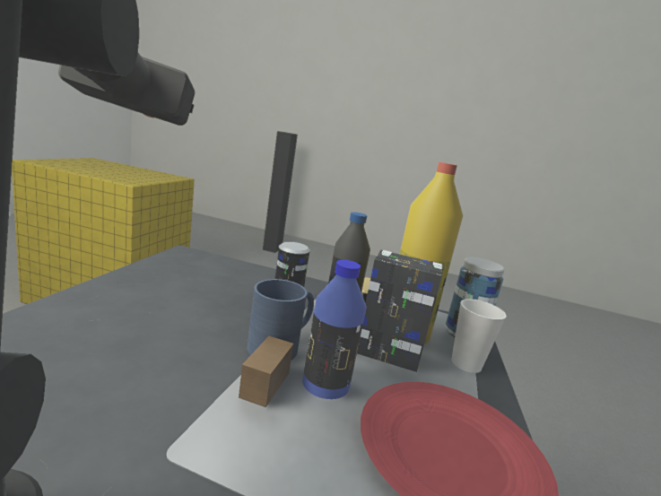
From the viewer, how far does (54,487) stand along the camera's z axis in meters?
0.328

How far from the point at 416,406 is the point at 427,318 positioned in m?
0.124

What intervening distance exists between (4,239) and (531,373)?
214.0 centimetres

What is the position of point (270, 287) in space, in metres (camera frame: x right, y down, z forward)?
(-0.092, 0.061, 0.582)

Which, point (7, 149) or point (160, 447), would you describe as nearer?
point (7, 149)

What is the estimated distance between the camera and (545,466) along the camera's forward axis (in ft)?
1.385

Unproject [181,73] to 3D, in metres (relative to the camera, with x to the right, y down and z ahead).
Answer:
(-0.174, -0.203, 0.437)

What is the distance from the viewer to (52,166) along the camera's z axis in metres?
1.551

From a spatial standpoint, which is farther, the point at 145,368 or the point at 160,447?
the point at 145,368

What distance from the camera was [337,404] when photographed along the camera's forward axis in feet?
1.593

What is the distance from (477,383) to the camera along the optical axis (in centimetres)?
58.6

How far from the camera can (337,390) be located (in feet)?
1.609

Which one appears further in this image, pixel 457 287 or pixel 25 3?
pixel 457 287

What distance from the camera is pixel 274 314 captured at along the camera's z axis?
520 mm

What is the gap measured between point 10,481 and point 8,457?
80mm

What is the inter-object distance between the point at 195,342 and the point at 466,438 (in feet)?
1.284

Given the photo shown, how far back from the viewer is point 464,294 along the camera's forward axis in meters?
0.689
